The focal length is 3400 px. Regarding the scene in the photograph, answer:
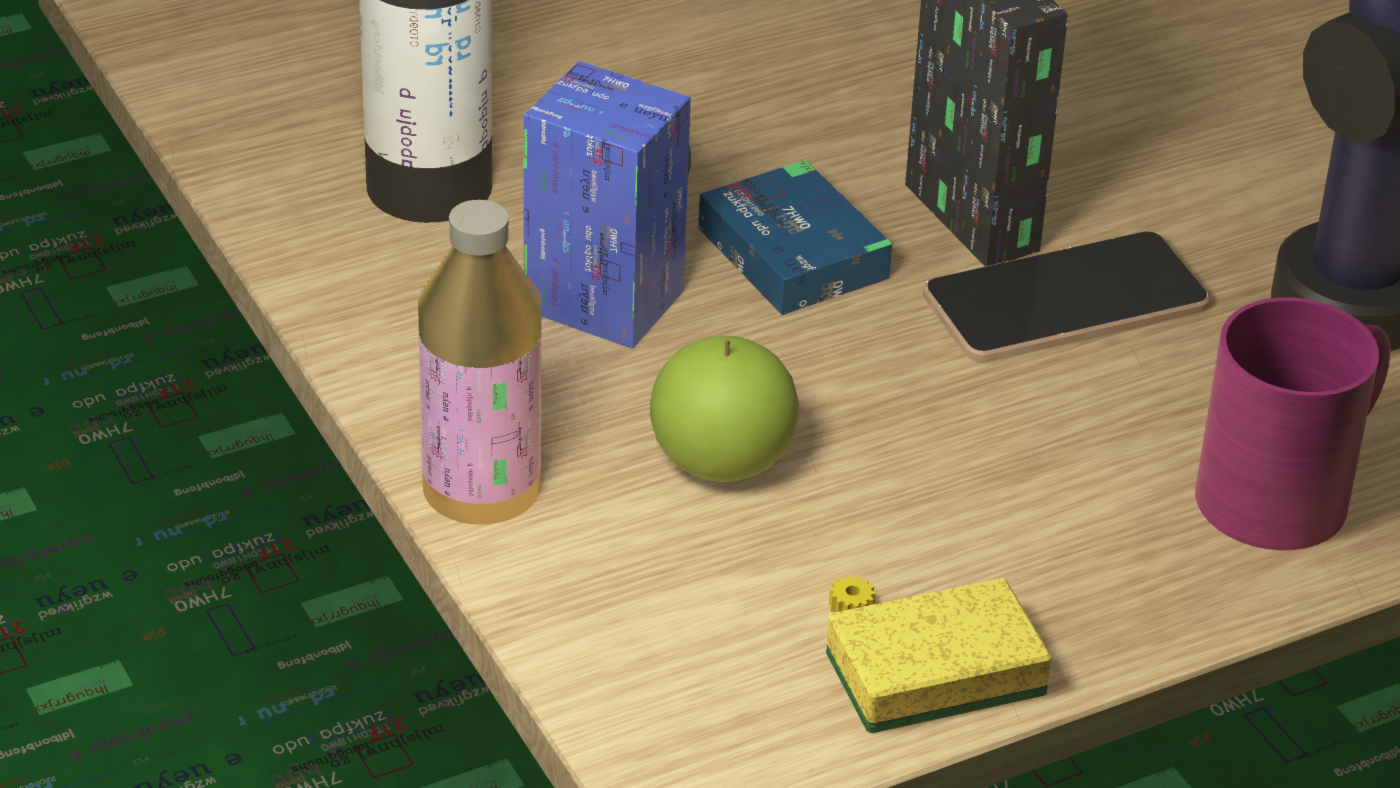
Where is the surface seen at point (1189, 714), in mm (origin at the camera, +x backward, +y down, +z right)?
(-2777, 262, 400)

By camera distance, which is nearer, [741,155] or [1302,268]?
[1302,268]

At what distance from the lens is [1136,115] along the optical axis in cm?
213.4

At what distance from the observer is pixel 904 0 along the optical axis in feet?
7.311

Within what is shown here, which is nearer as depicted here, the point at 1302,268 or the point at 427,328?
the point at 427,328

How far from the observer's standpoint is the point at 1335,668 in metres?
2.825

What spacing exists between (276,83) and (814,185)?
0.359 metres

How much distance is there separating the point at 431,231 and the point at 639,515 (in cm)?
28.0

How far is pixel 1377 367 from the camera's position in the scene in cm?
184.7

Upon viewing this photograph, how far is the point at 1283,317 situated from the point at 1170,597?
0.165 meters

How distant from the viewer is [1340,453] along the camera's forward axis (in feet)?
5.861

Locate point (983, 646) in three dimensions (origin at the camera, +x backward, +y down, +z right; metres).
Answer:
(-1.714, 0.127, 0.143)

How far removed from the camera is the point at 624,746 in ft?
5.547

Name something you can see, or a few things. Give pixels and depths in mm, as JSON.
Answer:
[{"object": "box", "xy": [986, 119], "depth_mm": 1954}]

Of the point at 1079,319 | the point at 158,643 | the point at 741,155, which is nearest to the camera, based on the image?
the point at 1079,319

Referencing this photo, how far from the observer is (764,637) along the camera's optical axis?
1.755 meters

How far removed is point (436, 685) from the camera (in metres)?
2.775

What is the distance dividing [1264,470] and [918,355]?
9.35 inches
